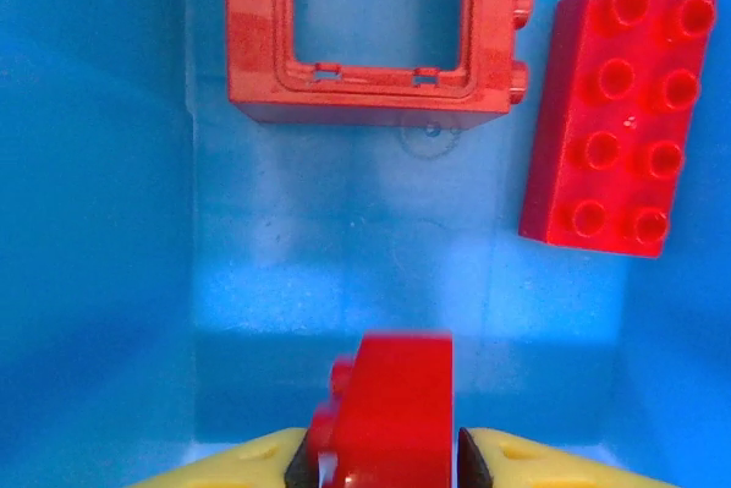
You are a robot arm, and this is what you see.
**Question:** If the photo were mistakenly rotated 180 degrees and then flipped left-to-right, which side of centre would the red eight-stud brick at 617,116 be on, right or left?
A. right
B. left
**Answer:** A

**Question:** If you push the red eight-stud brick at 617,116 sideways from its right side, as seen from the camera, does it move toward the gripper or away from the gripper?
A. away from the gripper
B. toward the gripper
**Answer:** B

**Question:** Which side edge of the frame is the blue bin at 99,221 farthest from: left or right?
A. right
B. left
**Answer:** A

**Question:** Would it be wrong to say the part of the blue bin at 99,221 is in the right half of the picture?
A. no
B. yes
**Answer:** B

